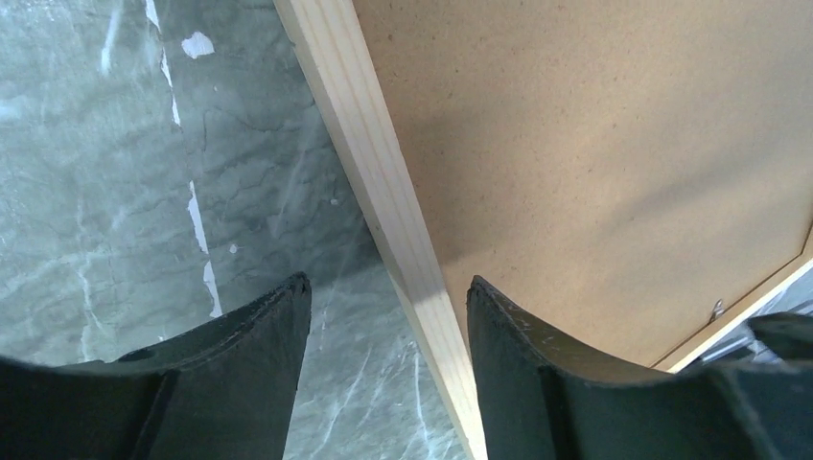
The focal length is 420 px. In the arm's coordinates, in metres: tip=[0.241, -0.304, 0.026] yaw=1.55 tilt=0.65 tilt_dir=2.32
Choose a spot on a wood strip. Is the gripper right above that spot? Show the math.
Wood strip: at (320, 21)
Going straight down, the gripper lands at: (371, 262)
Error right in the picture ≈ -0.018 m
Error up in the picture ≈ 0.083 m
Picture right, in the arm's axes = (cos(yaw), sin(yaw)) = (cos(1.55), sin(1.55)) = (0.021, 1.000)
Picture up, in the arm's axes = (-sin(yaw), cos(yaw)) = (-1.000, 0.021)
Move = error right × picture right + error up × picture up = -0.018 × (0.021, 1.000) + 0.083 × (-1.000, 0.021) = (-0.083, -0.016) m
Goal = tip + move = (0.241, -0.304) + (-0.083, -0.016) = (0.158, -0.320) m
Distance to move = √((-0.083)² + (-0.016)²) = 0.085 m
Lined up (within 0.02 m)? 0.085 ≥ 0.02, so no
